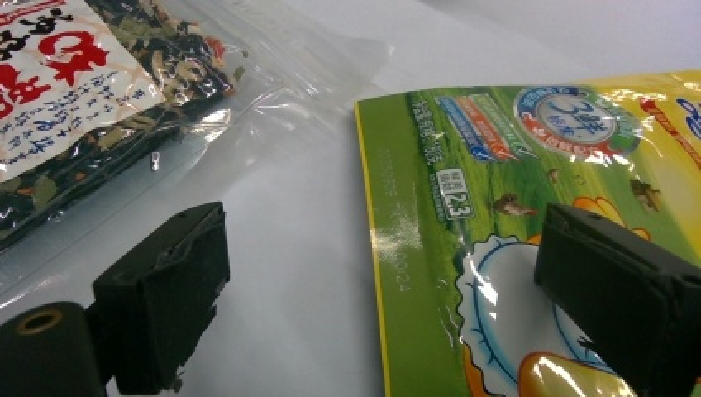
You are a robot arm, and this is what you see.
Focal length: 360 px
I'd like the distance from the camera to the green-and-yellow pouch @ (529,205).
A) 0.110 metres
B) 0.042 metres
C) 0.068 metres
A) 0.110 metres
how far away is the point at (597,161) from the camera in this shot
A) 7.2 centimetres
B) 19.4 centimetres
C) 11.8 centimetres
C) 11.8 centimetres
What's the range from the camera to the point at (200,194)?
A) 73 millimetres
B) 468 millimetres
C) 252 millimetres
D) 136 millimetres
D) 136 millimetres
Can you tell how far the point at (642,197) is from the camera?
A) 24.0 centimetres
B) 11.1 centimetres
B) 11.1 centimetres
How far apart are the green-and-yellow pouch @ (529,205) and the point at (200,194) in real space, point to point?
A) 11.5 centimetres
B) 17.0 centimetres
A) 11.5 centimetres
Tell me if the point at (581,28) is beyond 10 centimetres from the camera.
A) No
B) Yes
B) Yes
